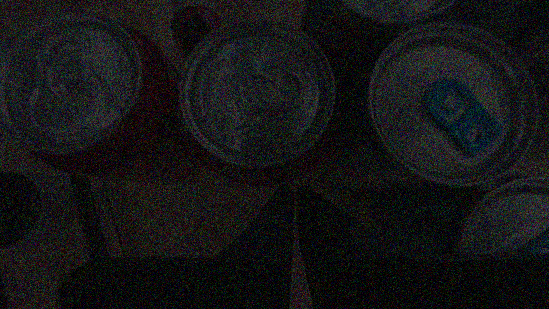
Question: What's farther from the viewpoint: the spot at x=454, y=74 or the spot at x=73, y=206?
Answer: The spot at x=73, y=206 is the farther one.

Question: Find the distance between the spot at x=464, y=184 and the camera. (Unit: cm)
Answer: 8.1 centimeters.

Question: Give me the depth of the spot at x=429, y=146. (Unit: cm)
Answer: Looks like 8.3 centimeters.

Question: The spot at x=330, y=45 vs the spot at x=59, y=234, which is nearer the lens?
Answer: The spot at x=330, y=45 is nearer the lens.

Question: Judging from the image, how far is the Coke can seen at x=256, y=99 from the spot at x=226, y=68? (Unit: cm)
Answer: My estimate is 1.6 centimeters.

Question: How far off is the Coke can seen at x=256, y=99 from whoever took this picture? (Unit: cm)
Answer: 9.4 centimeters, roughly.

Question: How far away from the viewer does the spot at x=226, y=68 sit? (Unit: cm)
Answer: I'd estimate 9.7 centimeters.

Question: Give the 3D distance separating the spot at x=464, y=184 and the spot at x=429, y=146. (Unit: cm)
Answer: They're about 1.5 centimeters apart.

